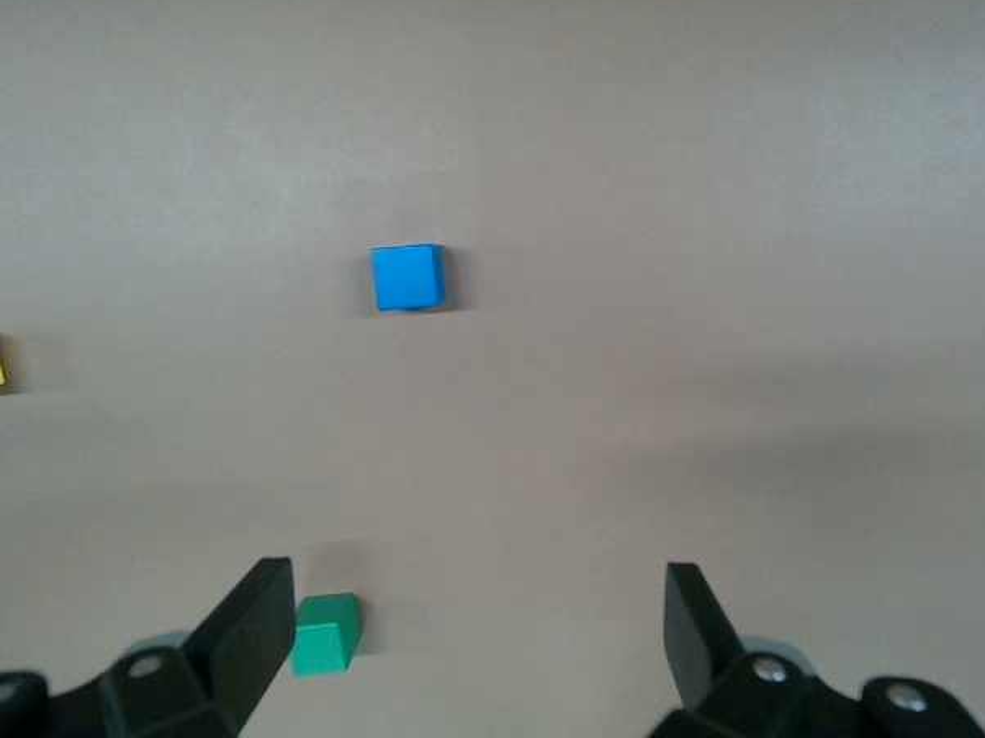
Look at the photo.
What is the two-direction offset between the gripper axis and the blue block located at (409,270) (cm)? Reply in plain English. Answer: That's 8 centimeters left and 8 centimeters up.
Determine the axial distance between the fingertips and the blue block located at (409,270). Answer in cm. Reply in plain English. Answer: Something like 35 centimeters.
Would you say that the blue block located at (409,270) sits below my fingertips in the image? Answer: No.
